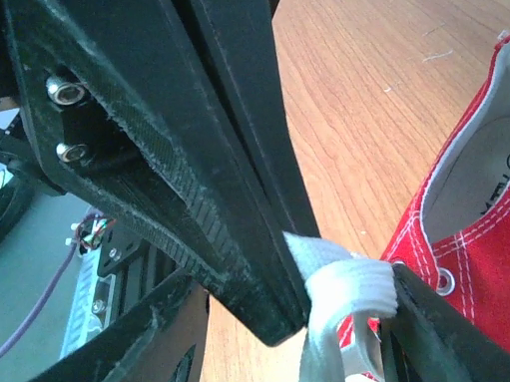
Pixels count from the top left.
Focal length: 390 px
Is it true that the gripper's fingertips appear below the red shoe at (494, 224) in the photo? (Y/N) Y
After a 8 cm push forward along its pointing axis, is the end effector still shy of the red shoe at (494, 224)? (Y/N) N
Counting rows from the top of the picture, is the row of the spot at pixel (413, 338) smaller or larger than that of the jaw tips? larger
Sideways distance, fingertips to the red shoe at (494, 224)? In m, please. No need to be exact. 0.07 m to the right
